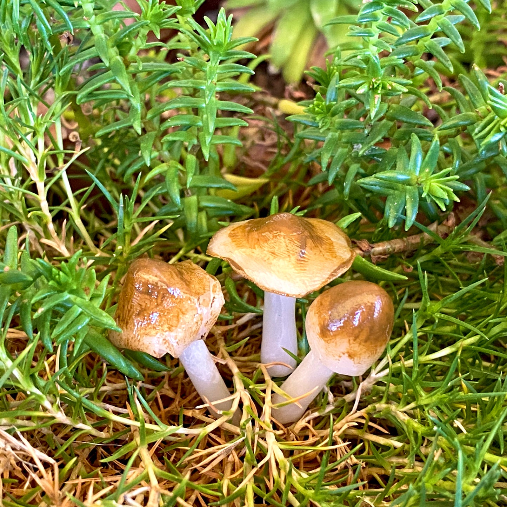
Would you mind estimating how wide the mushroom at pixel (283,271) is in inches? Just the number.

1.3

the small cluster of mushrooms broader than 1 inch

yes

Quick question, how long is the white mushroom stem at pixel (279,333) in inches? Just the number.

0.7

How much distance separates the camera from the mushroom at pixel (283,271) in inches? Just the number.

5.6

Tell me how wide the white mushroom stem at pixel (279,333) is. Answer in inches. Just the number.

0.3

